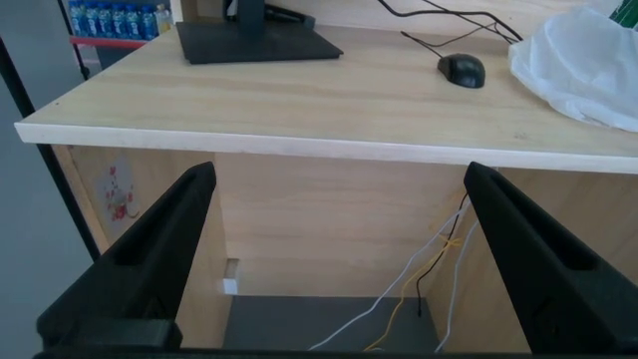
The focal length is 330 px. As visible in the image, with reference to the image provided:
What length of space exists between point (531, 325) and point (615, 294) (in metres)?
0.024

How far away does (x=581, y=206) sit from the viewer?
1.924 feet

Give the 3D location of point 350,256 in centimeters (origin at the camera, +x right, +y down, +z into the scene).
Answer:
(11.9, 23.2, 104.6)

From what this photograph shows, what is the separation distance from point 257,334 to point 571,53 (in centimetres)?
105.5

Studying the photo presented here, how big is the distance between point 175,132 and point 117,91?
108 millimetres

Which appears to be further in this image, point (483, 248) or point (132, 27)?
point (132, 27)

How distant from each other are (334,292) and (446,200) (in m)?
0.527

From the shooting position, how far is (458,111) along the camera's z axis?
36.1 cm

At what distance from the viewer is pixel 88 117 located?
1.032 feet

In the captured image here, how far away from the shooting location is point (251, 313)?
1094mm

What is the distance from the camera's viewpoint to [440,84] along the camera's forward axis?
1.382ft

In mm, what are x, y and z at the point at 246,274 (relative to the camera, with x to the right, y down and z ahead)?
(-224, 302, 1093)

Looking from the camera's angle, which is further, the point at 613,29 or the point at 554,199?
the point at 554,199

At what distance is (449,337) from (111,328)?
1.184m

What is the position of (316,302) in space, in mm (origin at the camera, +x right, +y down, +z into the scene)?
(11, 412, 1134)

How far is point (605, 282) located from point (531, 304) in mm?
19

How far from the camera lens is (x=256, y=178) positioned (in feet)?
2.748

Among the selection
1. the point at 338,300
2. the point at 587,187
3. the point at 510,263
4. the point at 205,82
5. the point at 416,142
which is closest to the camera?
the point at 510,263

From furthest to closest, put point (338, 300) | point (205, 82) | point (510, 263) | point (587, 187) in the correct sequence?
1. point (338, 300)
2. point (587, 187)
3. point (205, 82)
4. point (510, 263)

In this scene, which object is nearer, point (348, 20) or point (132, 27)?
point (348, 20)

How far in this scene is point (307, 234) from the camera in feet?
3.205

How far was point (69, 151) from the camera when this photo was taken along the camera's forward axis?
36.3 centimetres

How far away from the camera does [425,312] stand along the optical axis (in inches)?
44.79
